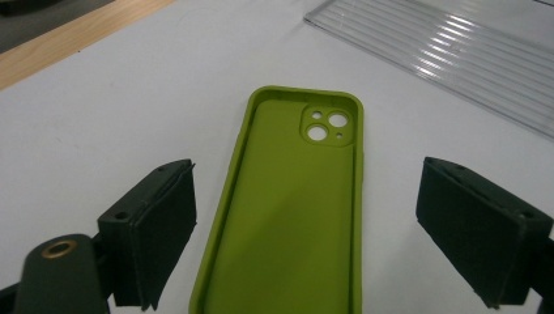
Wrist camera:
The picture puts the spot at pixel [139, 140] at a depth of 191 millimetres.
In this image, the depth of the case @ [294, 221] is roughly 155 millimetres.
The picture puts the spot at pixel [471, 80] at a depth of 208 millimetres.
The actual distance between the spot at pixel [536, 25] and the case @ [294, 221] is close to 268 millimetres.
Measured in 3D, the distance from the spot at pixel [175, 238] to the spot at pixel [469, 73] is 234 millimetres.
